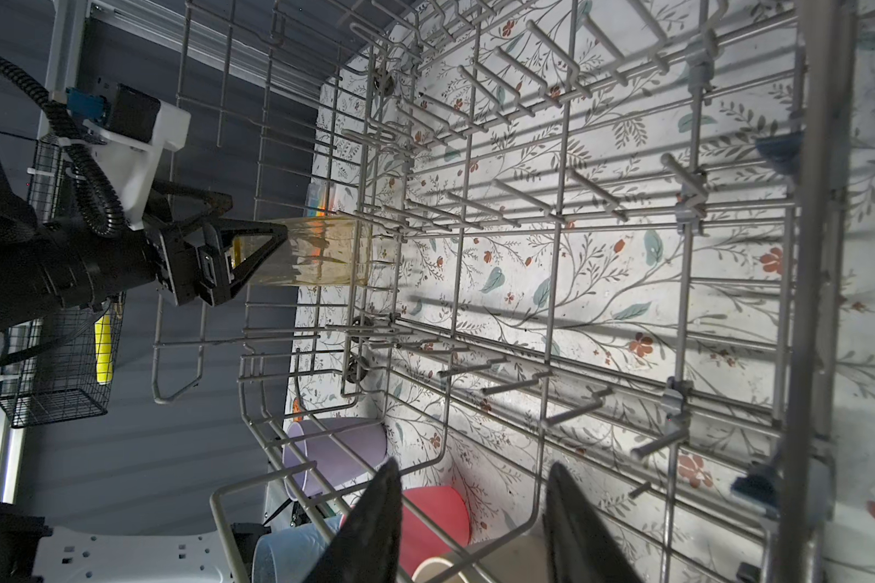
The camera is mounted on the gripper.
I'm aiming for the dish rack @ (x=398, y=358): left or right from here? Aligning the TCP with the dish rack @ (x=398, y=358) requires a shift to the left.
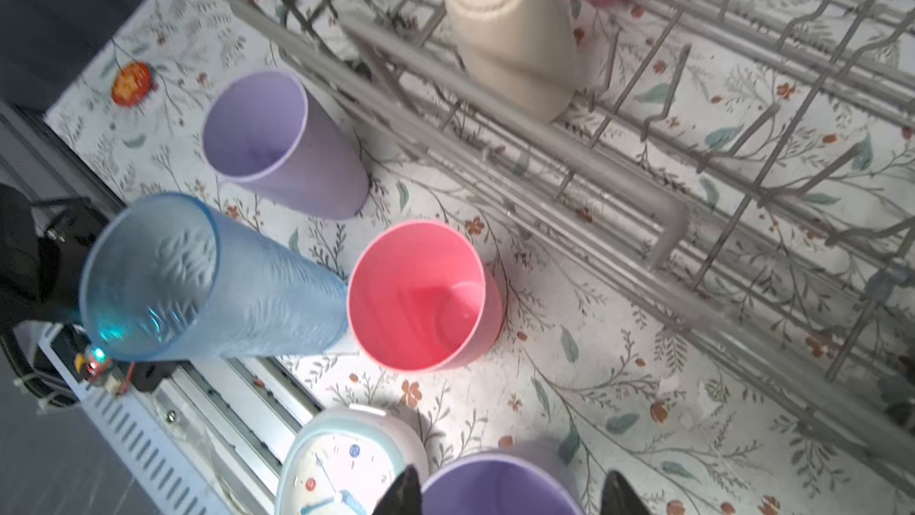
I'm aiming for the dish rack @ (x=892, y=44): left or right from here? Aligning the TCP with the dish rack @ (x=892, y=44) requires a shift to the right.
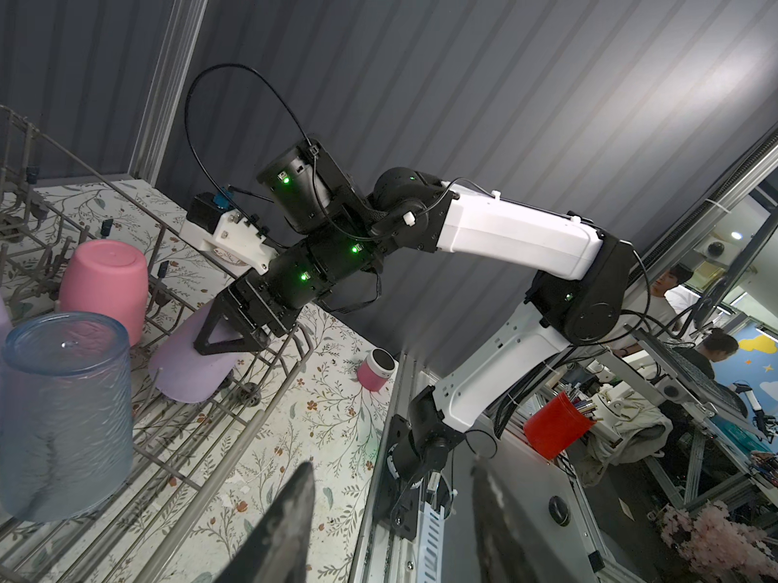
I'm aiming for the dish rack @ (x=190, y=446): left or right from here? Aligning the TCP with the dish rack @ (x=190, y=446) requires a shift to the left.
